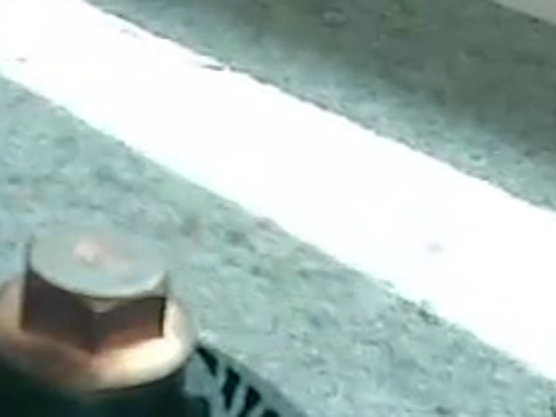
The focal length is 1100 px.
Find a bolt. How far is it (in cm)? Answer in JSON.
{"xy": [93, 293], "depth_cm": 10.3}
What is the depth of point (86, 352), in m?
0.105
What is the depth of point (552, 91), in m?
0.416
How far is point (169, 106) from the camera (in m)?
0.381
